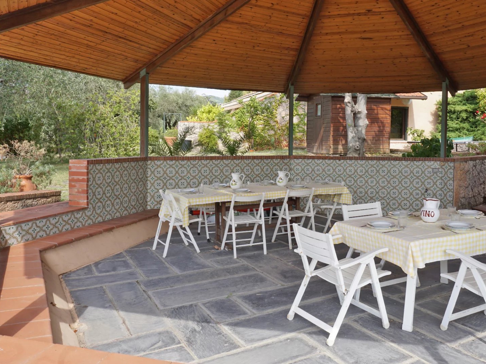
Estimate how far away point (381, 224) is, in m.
3.48
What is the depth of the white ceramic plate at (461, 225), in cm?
346.7
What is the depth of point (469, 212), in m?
4.06
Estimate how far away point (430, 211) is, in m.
3.74
